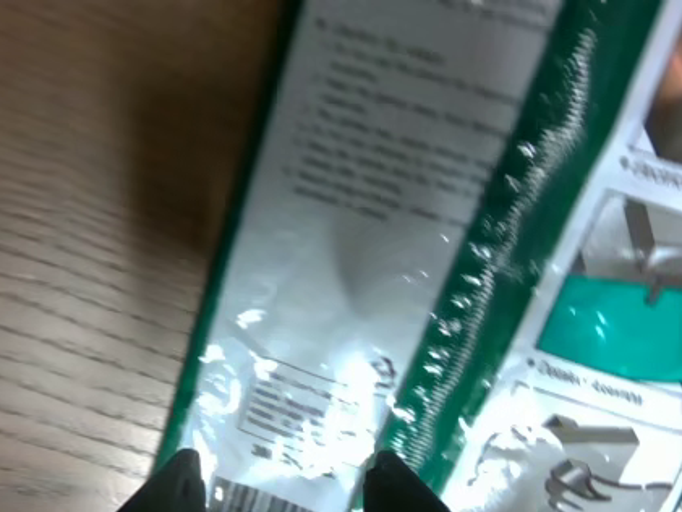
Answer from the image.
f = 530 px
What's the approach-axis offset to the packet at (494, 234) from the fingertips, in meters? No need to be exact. Around 0.04 meters
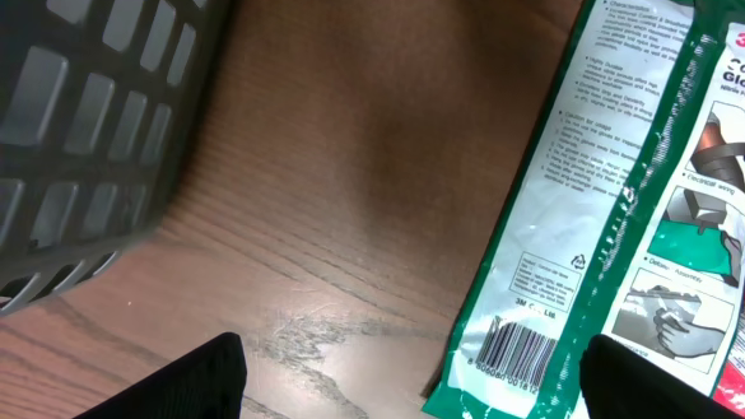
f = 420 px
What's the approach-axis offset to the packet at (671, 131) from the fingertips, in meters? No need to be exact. Around 0.14 meters
